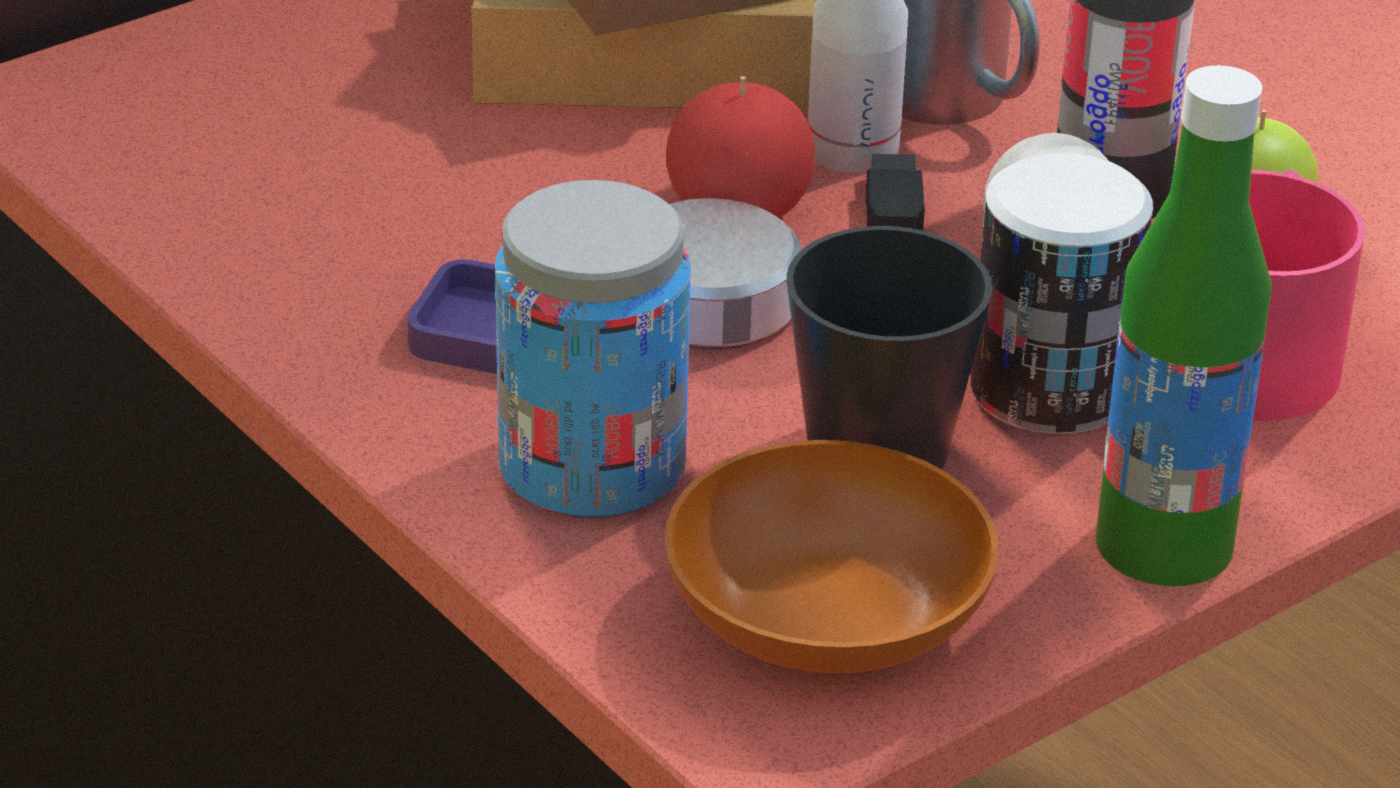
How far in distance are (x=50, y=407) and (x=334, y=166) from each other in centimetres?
32.6

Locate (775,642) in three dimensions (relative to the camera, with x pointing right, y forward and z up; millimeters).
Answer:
(30, 1359, -100)

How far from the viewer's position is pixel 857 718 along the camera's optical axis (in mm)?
1378

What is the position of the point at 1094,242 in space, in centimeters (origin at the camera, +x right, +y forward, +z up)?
(17.2, 147.5, 6.6)

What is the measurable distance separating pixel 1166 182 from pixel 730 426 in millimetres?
288

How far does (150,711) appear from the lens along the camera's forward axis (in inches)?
83.40

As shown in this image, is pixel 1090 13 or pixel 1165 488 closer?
pixel 1165 488

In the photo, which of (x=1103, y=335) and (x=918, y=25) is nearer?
(x=1103, y=335)

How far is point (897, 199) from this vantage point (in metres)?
1.67

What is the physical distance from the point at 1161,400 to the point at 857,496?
5.76 inches

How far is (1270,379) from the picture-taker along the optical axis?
5.046 feet

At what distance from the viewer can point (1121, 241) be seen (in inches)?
58.25

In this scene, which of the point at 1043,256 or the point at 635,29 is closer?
the point at 1043,256

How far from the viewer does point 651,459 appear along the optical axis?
1467 millimetres

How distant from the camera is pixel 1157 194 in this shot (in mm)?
1682

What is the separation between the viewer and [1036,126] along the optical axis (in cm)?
175.9

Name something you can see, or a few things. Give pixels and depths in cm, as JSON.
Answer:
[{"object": "bottle", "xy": [1189, 352], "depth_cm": 138.1}, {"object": "cup", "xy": [885, 371], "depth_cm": 145.0}]

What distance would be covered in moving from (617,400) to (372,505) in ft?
0.42
